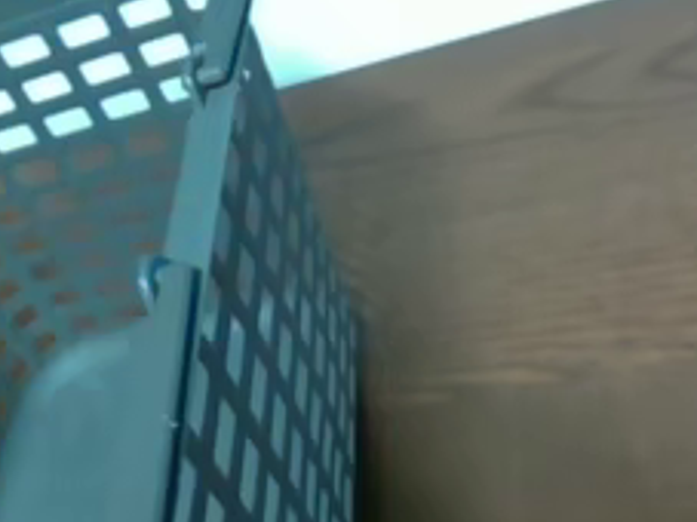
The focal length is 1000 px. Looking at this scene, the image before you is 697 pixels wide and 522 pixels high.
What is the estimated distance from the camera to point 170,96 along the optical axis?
51.8 cm

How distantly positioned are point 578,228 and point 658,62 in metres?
0.158

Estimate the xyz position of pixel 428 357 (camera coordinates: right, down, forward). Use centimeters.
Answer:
(4.6, 5.7, 58.7)

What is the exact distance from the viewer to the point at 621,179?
632 millimetres

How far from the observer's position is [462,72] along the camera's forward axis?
30.17 inches

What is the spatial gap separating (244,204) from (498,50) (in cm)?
46.1

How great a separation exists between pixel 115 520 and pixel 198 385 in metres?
0.056

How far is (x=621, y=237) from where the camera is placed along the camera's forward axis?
60.0 centimetres

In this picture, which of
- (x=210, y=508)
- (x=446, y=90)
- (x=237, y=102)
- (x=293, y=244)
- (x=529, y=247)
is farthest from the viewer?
(x=446, y=90)

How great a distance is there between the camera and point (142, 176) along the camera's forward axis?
0.554m

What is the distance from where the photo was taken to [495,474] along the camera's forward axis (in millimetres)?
518

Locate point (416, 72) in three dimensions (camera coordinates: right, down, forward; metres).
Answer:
(0.052, -0.146, 0.787)

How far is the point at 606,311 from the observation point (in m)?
0.567

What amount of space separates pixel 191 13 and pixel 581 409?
0.283 m

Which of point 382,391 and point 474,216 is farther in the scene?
point 474,216

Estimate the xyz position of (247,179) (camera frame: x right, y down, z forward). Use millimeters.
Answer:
(-37, -29, 360)

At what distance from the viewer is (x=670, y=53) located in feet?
2.294

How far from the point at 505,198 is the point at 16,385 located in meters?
0.338

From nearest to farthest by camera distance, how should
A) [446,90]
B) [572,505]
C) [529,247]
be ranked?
[572,505]
[529,247]
[446,90]

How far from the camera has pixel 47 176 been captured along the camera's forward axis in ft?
1.834

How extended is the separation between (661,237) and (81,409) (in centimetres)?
36.4

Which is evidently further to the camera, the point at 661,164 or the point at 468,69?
the point at 468,69

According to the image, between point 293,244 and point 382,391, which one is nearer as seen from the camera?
point 293,244
